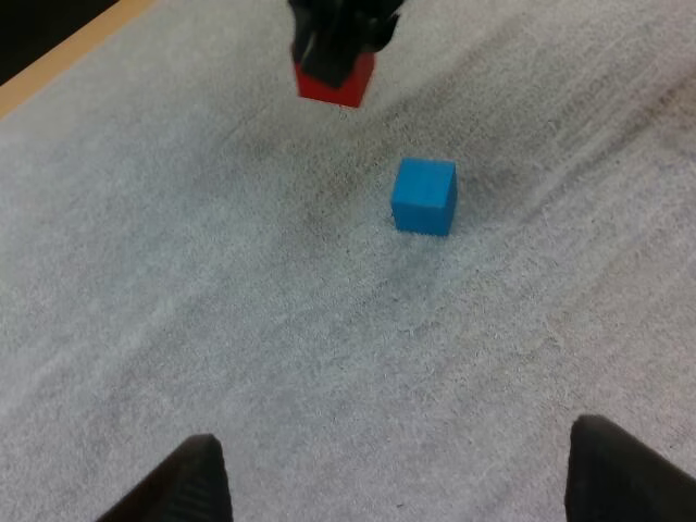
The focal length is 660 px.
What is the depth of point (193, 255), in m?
0.521
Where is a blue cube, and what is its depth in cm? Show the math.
Location: (424, 196)
Endpoints: (420, 233), (428, 159)
Size in the image = sqrt((428 - 420)^2 + (233 - 159)^2) = 74 px
Physical size ≈ 5.5 cm
Depth = focal length * physical size / size in the image = 660 * 5.5 / 74 = 49.1 cm
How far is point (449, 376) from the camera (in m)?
0.442
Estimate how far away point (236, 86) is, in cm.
59.8
